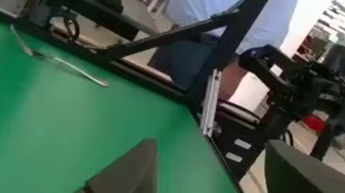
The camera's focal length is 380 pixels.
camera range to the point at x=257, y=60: 84.5 cm
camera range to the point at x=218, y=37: 77.7 cm
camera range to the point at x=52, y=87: 51.3 cm
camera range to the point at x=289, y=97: 83.7 cm
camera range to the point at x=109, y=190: 7.3 cm
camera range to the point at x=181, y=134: 61.6 cm
